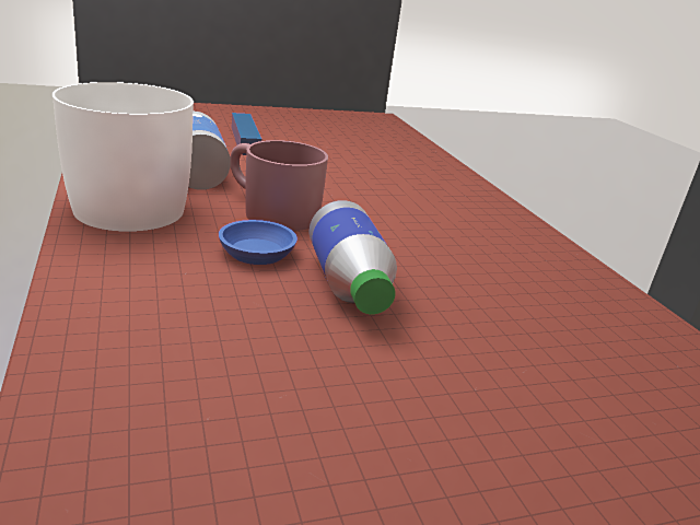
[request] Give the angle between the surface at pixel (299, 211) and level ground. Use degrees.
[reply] 87
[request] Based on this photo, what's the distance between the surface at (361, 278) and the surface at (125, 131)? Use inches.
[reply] 9.0
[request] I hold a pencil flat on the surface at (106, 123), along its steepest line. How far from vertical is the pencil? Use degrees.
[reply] 0
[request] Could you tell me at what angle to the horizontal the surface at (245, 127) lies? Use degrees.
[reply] 0
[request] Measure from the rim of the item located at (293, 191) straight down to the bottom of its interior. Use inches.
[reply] 2.5
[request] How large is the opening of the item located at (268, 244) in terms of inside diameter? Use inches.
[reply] 2.4
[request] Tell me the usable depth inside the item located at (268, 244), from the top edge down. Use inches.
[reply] 0.5
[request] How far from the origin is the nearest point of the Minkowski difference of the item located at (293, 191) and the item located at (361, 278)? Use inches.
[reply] 2.1
